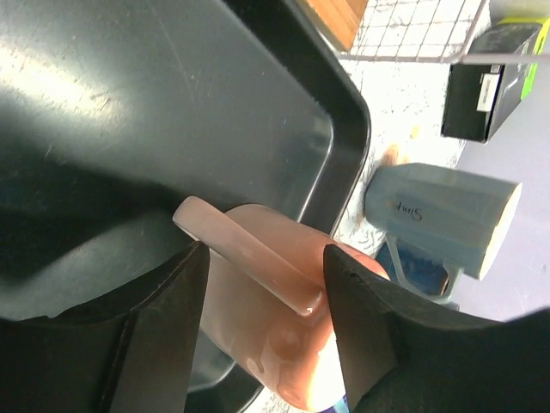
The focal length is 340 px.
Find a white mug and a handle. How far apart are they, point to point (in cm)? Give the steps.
White mug: at (453, 214), depth ≈ 25.9 cm
Handle: at (207, 224), depth ≈ 14.3 cm
Gap across the image ≈ 16.9 cm
Depth gap = 25.9 - 14.3 = 11.6 cm
Straight-line distance = √(gap across the image² + depth gap²) = √(16.9² + 11.6²) = 20.5 cm
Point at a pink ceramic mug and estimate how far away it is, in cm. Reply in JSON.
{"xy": [266, 316], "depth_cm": 14.6}
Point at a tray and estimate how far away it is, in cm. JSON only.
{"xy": [140, 105], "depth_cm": 14.1}
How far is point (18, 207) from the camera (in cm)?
12.1
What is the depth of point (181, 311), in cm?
10.5
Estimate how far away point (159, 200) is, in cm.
16.2
